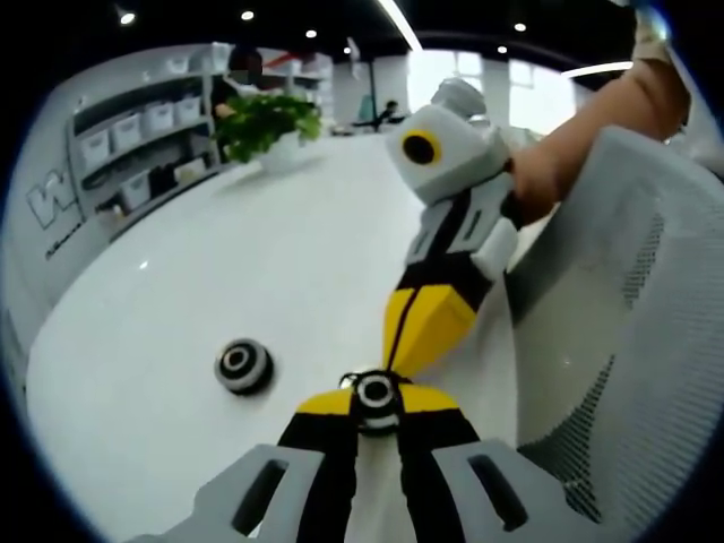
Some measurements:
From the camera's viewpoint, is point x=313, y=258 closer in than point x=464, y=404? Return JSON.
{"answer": false}
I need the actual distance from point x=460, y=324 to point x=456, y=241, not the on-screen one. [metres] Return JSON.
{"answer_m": 0.045}
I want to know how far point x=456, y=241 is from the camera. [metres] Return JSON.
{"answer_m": 0.126}
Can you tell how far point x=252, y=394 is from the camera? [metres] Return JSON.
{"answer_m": 0.139}
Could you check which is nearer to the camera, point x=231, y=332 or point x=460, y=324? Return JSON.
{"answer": "point x=460, y=324"}
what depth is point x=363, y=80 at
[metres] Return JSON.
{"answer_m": 3.622}
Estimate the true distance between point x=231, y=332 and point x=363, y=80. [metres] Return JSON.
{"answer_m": 5.277}
